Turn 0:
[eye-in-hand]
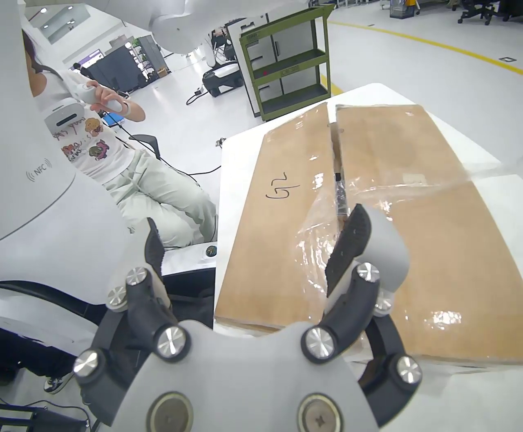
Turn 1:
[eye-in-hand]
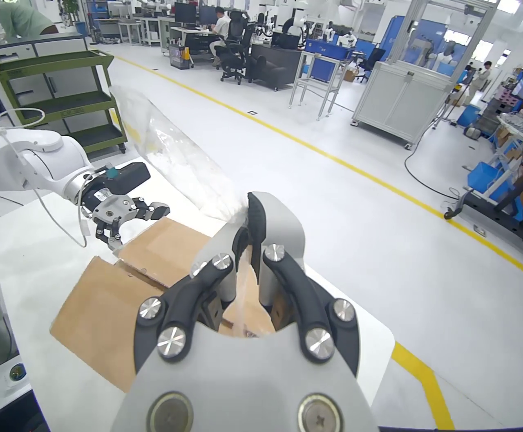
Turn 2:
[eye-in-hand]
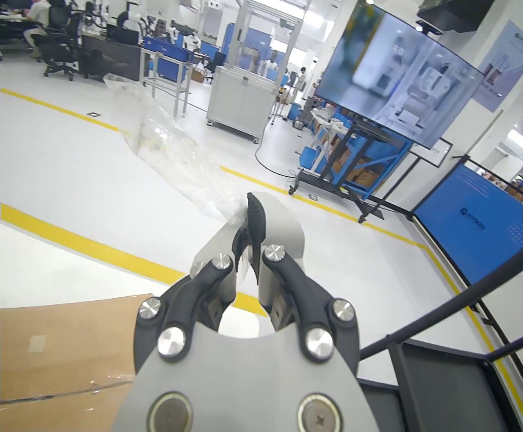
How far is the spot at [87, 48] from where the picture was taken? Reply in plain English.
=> 8.9 feet or so.
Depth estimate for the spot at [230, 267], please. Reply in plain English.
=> The depth is 0.3 feet.
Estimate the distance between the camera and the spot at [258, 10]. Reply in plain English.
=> Looks like 8.0 feet.
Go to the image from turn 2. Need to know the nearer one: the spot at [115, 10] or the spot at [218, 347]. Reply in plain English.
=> That would be the spot at [218, 347].
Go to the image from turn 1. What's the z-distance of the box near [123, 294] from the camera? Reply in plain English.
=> I'd say 0.9 feet.
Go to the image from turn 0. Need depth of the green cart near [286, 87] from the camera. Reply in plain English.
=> Roughly 6.2 feet.
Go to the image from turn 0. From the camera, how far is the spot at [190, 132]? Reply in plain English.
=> It's about 8.3 feet away.
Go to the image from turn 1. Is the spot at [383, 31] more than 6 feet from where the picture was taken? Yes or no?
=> yes
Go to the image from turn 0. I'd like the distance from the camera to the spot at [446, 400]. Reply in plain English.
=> Around 0.6 feet.
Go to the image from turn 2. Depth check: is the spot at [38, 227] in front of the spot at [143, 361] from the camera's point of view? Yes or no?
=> no
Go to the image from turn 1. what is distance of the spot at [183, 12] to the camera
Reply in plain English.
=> The spot at [183, 12] sits about 11.3 feet away.
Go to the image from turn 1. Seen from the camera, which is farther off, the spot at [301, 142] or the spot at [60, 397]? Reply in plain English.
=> That would be the spot at [301, 142].
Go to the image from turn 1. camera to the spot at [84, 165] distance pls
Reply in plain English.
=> About 1.2 feet from the camera.
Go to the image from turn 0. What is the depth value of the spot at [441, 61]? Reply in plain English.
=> The depth is 5.4 feet.
